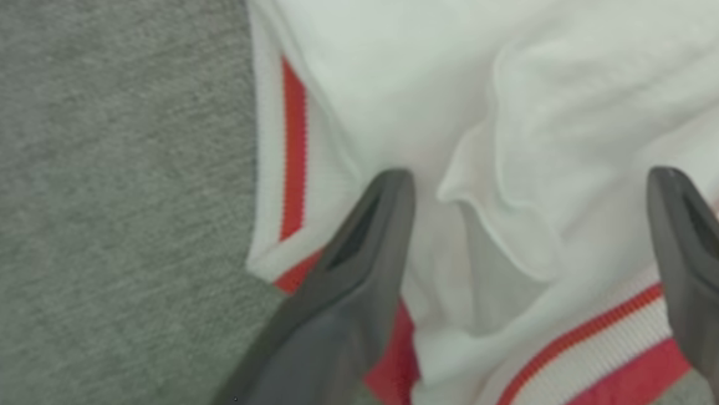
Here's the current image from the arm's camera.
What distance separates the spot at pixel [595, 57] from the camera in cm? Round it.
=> 9 centimeters
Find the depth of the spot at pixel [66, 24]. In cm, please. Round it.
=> 11 centimeters
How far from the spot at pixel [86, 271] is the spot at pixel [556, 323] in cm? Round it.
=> 8 centimeters
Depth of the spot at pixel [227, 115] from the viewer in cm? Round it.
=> 11 centimeters
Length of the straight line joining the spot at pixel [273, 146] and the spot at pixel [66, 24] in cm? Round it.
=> 4 centimeters
